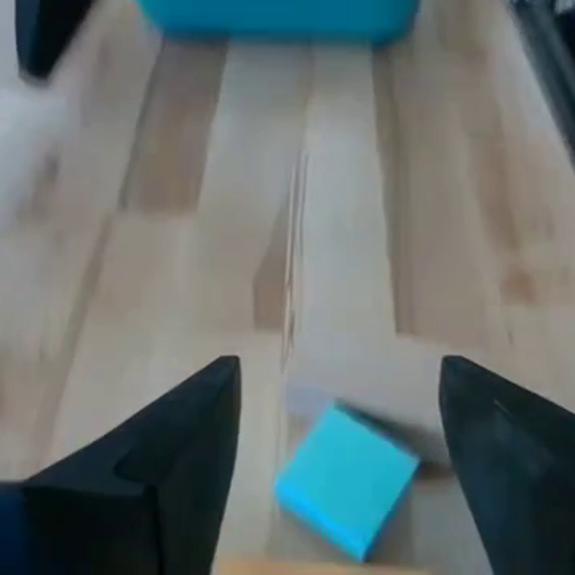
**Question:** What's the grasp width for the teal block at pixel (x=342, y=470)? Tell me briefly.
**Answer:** About 31 mm across.

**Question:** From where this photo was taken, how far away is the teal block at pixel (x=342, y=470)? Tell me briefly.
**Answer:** 142 mm or so.

